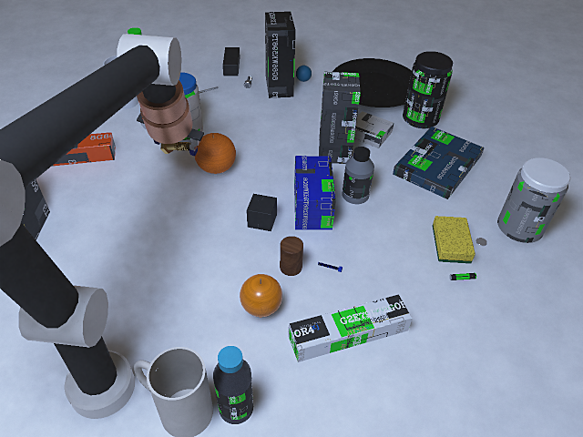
the surface at 67,327 camera range (centimeters) = 58.4
sensor-to-surface at 102,156 distance (centimeters) = 109.1
lens-to-box at pixel 339,115 distance (centimeters) = 102.5
depth reading for the bottle at pixel 358,177 (centimeters) = 97.9
farther of the surface at 552,190 and the surface at 398,105 = surface at 398,105
